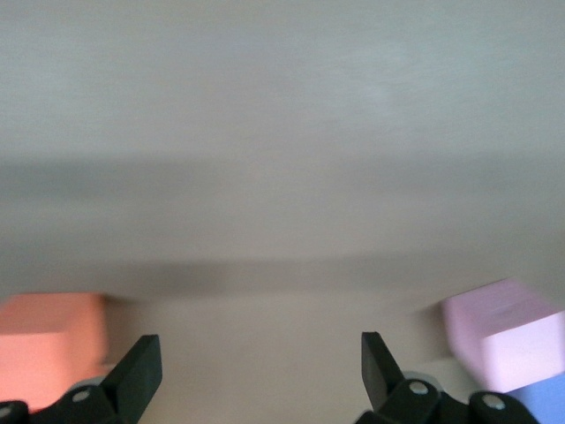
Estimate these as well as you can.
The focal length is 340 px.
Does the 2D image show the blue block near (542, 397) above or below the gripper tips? below
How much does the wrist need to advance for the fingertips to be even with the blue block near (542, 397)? about 4 in
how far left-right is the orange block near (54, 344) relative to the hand 6 in left
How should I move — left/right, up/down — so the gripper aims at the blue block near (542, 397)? 9 in right and 4 in down
